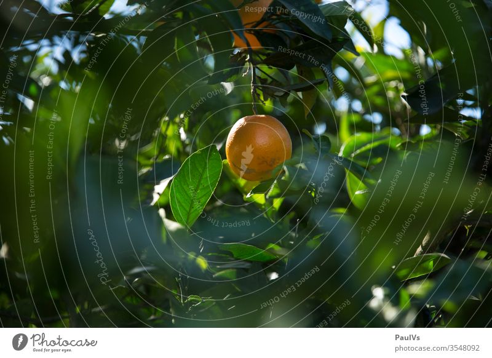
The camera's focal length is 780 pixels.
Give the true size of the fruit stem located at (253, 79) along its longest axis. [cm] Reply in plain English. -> Around 7.8 cm, longest side.
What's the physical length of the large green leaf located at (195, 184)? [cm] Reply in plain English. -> 8.7 cm, roughly.
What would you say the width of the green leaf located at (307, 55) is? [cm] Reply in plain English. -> Roughly 5.3 cm.
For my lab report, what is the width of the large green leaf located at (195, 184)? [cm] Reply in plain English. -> I'd say 4.2 cm.
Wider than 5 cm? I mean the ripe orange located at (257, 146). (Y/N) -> Y
